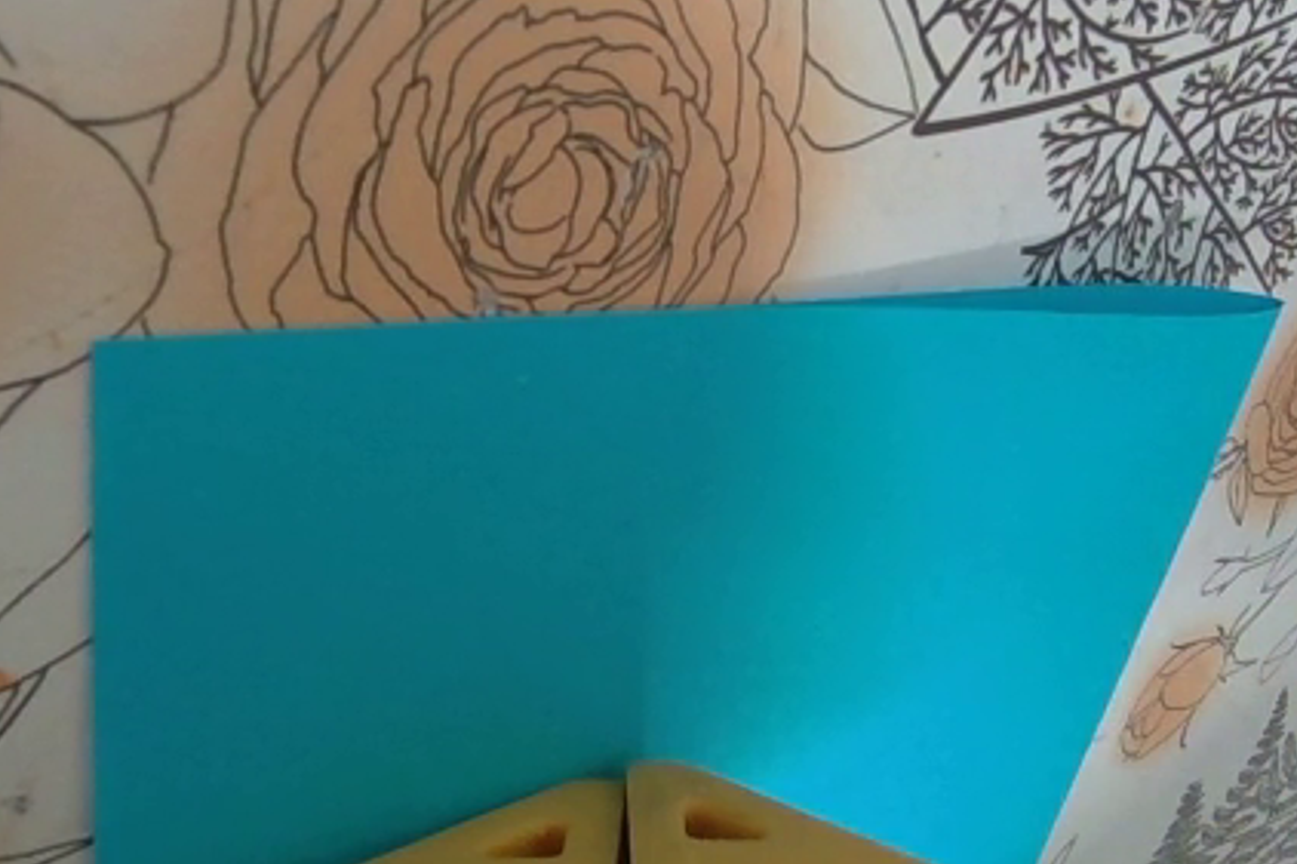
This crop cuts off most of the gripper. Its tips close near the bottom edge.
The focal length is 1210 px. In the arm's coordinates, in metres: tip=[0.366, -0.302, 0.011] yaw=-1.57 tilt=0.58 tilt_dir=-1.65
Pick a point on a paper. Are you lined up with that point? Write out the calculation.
Paper: at (834, 554)
Going straight down, the gripper lands at: (615, 820)
Gap right in the image ≈ 0.018 m
Gap up in the image ≈ 0.020 m
Image right, in the arm's axes = (cos(yaw), sin(yaw)) = (cos(-1.57), sin(-1.57)) = (0.001, -1.000)
Image up, in the arm's axes = (-sin(yaw), cos(yaw)) = (1.000, 0.001)
Move = gap right * image right + gap up * image up = 0.018 * (0.001, -1.000) + 0.020 * (1.000, 0.001) = (0.020, -0.018) m
Goal = tip + move = (0.366, -0.302) + (0.020, -0.018) = (0.386, -0.320) m
Length of the move = sqrt(0.020^2 + (-0.018)^2) = 0.027 m
Lined up (within 0.02 m)? 0.027 >= 0.02, so no
